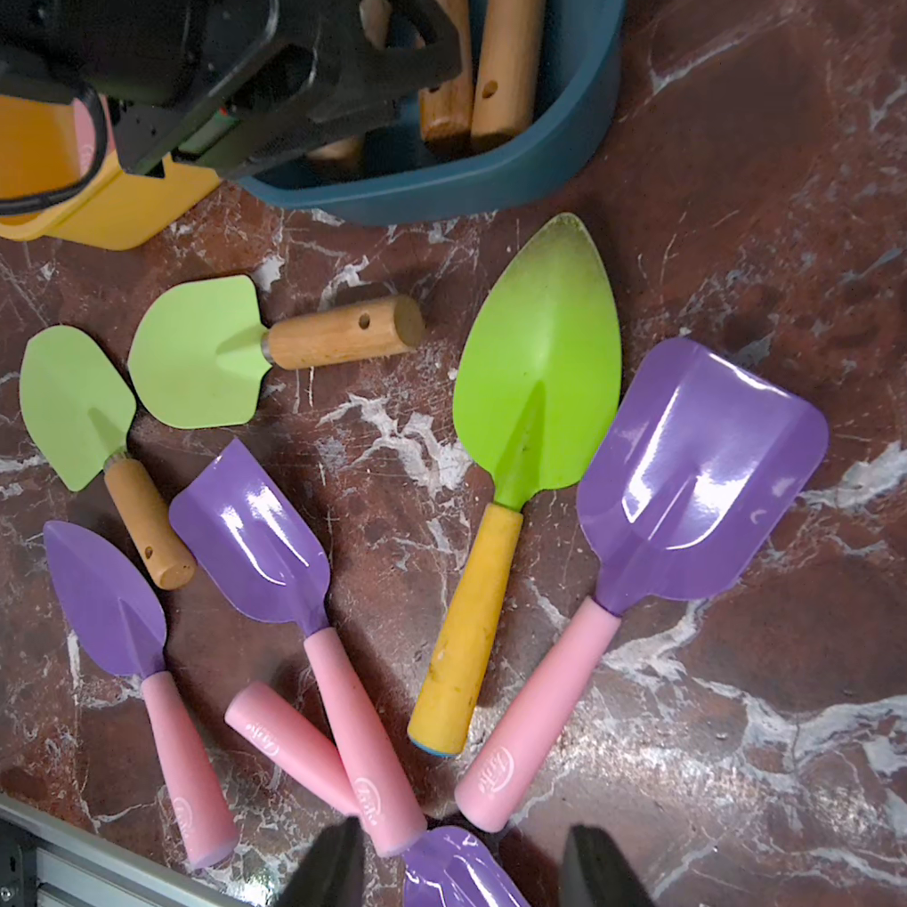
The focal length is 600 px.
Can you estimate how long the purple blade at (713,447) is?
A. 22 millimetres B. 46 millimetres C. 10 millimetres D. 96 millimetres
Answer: D. 96 millimetres
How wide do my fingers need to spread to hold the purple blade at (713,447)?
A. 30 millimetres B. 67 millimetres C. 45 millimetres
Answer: B. 67 millimetres
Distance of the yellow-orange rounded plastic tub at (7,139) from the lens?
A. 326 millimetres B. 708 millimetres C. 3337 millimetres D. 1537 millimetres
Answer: A. 326 millimetres
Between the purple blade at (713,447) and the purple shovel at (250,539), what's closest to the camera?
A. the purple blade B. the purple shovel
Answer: A. the purple blade
